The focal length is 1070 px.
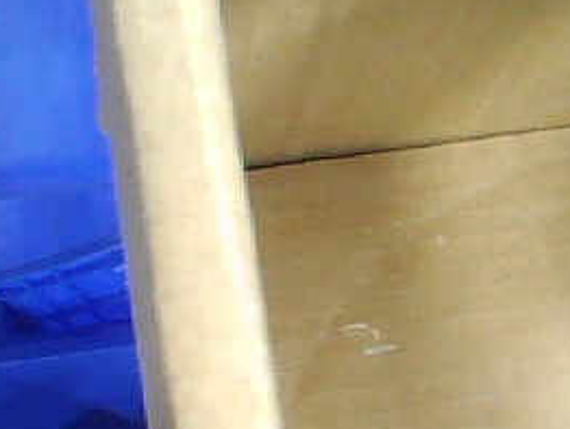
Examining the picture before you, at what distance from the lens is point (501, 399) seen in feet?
1.012

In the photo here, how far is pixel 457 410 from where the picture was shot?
12.05 inches

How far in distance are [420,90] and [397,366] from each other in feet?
0.259

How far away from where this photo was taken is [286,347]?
313mm

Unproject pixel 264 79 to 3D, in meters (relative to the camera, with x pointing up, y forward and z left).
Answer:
(0.036, 0.287, 0.006)

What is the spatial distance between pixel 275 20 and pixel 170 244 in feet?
0.562

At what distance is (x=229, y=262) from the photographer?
0.104 meters

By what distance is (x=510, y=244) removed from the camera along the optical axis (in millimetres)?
329

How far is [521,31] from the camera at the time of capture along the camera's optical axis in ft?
0.956

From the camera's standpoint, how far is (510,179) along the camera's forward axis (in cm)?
33.7

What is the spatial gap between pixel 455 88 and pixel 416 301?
63 mm

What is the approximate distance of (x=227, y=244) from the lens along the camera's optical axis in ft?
0.341

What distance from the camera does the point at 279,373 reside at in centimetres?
30.6

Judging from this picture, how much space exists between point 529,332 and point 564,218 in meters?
0.039

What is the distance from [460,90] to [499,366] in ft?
0.262

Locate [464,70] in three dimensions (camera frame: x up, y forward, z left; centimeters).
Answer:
(3.9, 30.1, -4.9)

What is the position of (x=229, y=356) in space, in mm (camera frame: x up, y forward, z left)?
(-13, 101, 5)

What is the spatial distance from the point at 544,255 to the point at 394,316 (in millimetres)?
50
